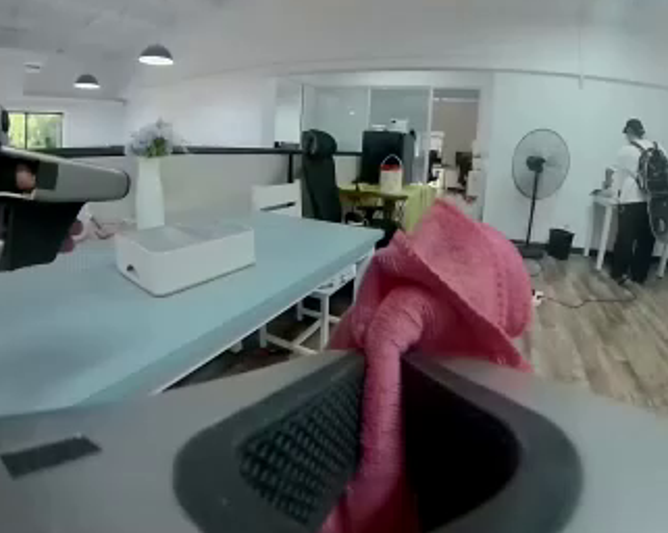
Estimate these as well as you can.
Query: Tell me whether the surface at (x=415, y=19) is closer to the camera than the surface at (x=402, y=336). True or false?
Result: false
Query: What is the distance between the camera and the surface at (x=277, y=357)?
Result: around 1.59 m
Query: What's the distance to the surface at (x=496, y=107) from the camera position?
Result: around 2.94 m
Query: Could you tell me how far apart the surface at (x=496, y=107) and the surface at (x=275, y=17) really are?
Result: around 3.42 m
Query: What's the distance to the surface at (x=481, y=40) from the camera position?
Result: around 2.71 m
